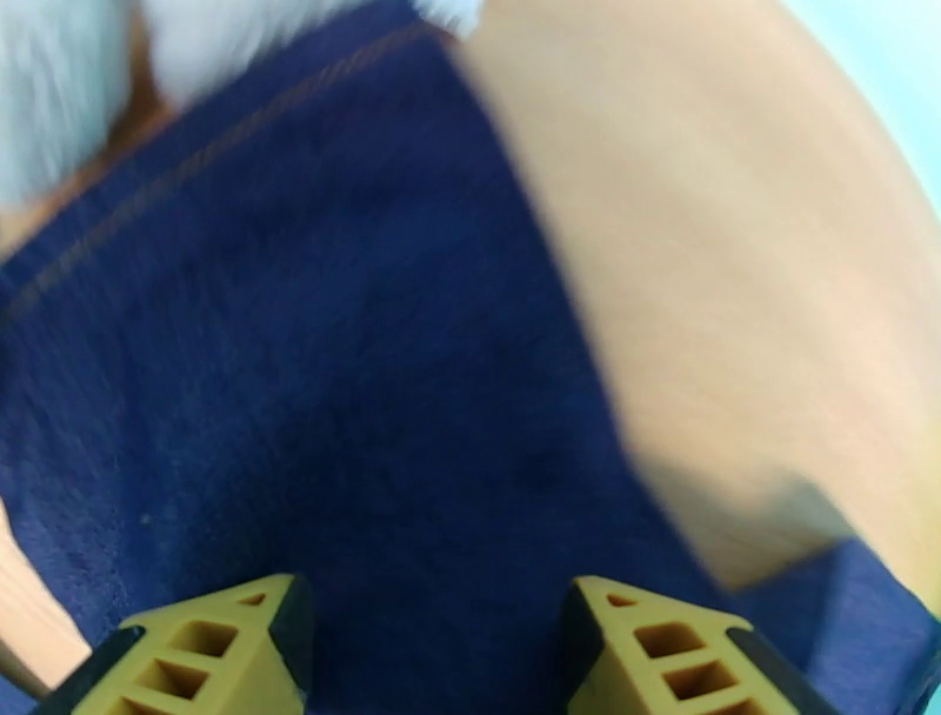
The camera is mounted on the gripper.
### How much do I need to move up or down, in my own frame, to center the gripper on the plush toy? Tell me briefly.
You need 9.8cm up.

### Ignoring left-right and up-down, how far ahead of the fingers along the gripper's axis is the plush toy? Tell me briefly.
It's 2.4cm.

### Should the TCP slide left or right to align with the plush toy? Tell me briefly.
For the plush toy, it's left.

